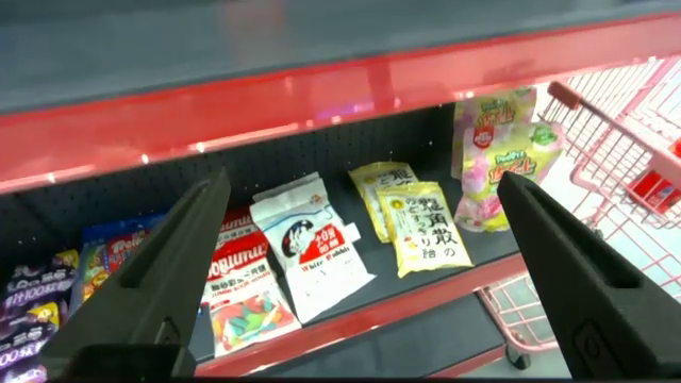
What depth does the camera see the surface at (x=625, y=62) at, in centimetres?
30.6
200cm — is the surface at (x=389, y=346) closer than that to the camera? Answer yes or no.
yes
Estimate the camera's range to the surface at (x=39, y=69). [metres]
0.226
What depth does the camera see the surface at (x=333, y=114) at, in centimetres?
24.1
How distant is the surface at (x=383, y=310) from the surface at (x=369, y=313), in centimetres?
2.4
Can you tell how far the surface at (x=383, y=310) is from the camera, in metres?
0.561
